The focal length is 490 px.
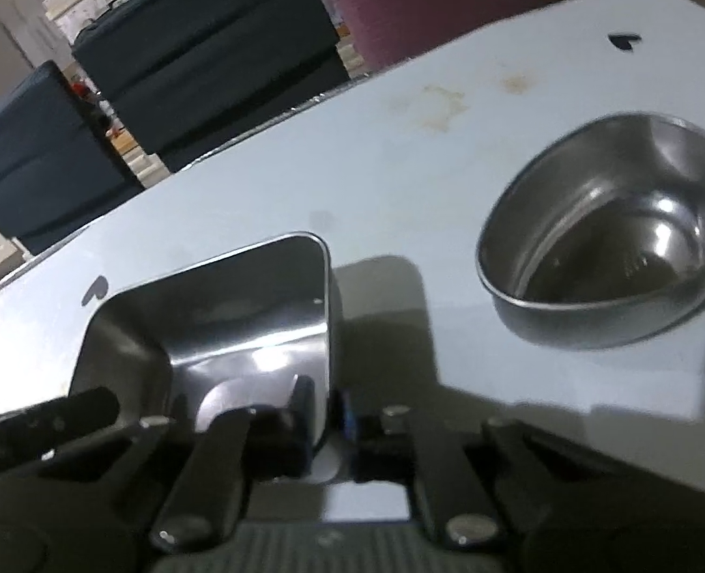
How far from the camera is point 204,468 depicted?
7.0cm

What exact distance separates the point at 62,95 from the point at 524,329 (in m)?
0.72

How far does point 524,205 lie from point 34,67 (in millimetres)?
2412

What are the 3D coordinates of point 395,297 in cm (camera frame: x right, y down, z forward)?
(1.9, 0.5, 21.9)

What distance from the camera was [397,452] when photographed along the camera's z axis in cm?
8.8

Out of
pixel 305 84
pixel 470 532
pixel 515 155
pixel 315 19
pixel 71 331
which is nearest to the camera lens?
pixel 470 532

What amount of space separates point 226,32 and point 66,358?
22.79 inches

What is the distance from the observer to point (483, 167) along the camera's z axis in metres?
0.24

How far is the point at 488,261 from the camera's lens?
0.16 m

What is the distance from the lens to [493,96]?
27.8cm

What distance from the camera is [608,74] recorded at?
0.828 ft

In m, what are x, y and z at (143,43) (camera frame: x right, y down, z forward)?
(-0.315, -0.370, 0.620)

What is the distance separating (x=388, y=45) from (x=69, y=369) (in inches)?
58.03

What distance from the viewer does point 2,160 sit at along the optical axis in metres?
0.67

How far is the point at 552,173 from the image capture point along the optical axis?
17.3 centimetres

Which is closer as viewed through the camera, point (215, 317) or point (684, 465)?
point (684, 465)

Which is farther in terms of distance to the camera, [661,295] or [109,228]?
[109,228]

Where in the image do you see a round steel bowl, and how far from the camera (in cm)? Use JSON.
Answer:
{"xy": [616, 232], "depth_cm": 18.4}
